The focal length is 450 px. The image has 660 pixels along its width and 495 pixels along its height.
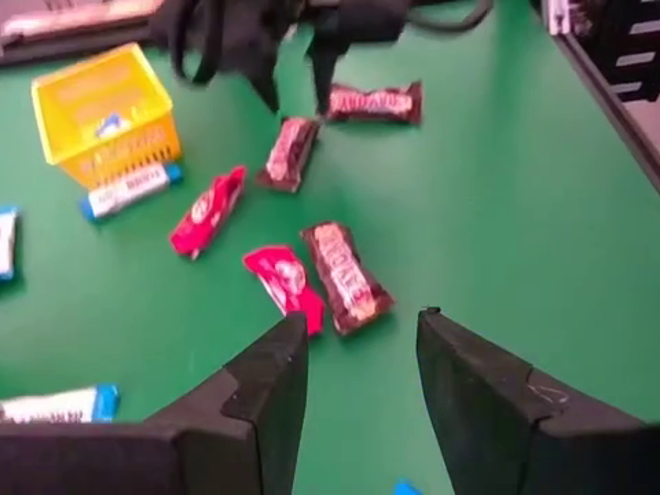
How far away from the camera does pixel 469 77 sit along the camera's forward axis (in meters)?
0.452

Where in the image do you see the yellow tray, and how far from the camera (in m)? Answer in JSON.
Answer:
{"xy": [110, 110], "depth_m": 0.487}

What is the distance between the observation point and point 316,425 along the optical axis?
0.853 ft

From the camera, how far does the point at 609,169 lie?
0.353 meters

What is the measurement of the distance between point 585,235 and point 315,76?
230 millimetres

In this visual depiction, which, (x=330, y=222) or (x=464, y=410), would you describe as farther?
(x=330, y=222)

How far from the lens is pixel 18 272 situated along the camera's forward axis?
0.366 m

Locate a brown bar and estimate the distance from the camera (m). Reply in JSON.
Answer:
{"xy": [347, 277], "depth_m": 0.297}

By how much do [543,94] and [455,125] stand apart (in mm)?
93

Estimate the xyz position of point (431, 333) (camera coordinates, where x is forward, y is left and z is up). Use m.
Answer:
(0.094, -0.021, -0.018)

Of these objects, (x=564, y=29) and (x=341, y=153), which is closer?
(x=341, y=153)

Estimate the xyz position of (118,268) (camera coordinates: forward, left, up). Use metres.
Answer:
(0.355, 0.170, -0.017)

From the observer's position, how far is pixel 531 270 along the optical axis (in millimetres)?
306

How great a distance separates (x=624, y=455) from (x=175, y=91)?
548 mm

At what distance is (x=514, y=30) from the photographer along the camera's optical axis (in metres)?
0.496

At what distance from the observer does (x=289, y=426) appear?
8.1 cm

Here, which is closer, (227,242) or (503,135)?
(227,242)

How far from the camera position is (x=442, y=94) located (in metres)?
0.442

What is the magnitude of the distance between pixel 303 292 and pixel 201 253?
10.7 centimetres
